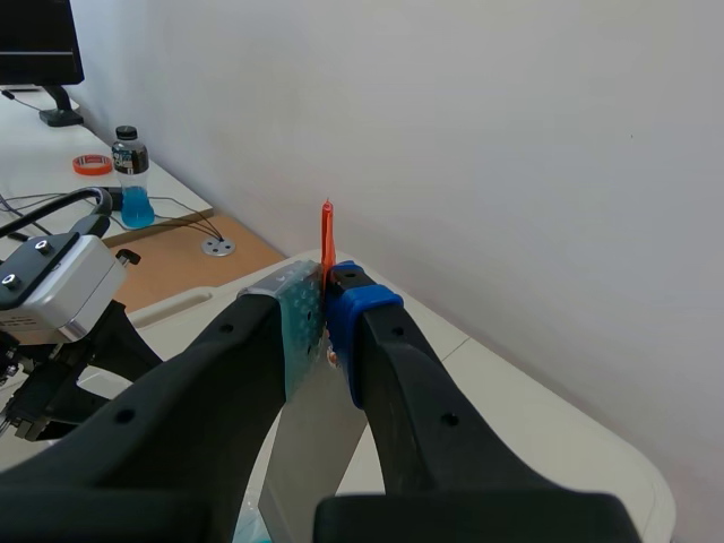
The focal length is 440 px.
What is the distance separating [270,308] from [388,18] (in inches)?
26.96

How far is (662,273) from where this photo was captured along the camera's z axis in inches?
21.50

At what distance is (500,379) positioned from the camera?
0.55 m

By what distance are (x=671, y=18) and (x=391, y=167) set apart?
0.42 m

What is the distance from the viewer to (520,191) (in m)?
0.63

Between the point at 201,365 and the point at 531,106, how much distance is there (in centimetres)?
60.1

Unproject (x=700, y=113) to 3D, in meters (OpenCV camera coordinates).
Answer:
(0.356, -0.166, 0.467)

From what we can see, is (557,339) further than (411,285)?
No

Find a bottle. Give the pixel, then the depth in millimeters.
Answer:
(134, 191), 999 millimeters

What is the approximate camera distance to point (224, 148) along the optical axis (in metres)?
1.05

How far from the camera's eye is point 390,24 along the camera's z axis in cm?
66.3

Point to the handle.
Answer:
(329, 243)

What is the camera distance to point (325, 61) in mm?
768

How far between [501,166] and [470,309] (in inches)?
9.92

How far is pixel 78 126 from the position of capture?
139.4cm

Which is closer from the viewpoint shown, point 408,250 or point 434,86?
point 434,86

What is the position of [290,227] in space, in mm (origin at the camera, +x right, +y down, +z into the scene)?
(-177, -93, 1004)

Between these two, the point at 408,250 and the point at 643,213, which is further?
the point at 408,250

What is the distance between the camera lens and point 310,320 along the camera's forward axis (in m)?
0.12
